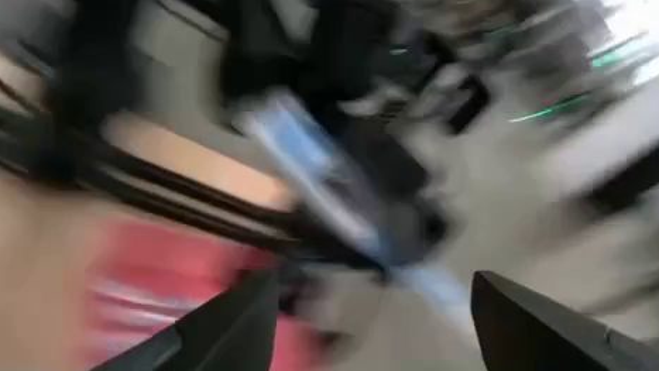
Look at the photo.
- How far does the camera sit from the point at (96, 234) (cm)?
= 55.0
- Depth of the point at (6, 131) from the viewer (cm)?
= 54.0
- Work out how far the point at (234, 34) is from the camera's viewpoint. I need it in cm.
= 35.7
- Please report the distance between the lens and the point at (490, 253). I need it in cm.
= 321.5
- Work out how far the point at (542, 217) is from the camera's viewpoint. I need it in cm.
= 325.1
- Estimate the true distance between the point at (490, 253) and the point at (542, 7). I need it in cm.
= 199.1
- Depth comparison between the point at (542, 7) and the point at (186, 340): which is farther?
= point at (542, 7)
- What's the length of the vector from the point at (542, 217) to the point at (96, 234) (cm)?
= 325.6
